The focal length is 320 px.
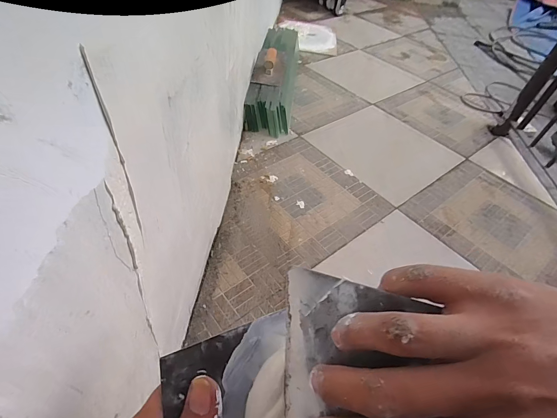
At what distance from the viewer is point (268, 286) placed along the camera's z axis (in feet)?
2.26

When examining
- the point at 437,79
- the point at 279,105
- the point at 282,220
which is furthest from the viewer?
the point at 437,79

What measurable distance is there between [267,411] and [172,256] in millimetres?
291

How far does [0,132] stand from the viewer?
135 mm

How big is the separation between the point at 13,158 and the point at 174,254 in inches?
12.23

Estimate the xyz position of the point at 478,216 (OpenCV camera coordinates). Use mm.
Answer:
(546, 21, 918)

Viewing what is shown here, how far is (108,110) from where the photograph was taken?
0.22m

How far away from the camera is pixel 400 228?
840mm

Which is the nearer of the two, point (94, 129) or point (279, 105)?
point (94, 129)

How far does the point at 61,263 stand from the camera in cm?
19.2

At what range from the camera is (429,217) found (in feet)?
2.92

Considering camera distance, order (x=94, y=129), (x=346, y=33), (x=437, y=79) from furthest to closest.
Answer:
(x=346, y=33) > (x=437, y=79) > (x=94, y=129)

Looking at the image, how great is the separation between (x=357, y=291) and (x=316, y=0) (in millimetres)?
2353

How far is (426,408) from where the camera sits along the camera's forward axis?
0.13 meters

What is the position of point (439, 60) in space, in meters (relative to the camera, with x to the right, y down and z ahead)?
(0.791, -0.736, 1.644)

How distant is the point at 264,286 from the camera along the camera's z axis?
68.7 cm

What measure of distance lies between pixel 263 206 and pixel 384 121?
24.07 inches

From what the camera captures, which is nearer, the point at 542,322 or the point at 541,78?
the point at 542,322

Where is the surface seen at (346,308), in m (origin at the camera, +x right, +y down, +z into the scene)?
(0.037, 0.055, 0.180)

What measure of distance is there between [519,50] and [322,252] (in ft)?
6.08

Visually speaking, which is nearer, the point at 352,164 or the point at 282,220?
the point at 282,220

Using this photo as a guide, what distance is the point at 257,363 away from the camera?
0.650 ft

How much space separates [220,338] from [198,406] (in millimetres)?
36
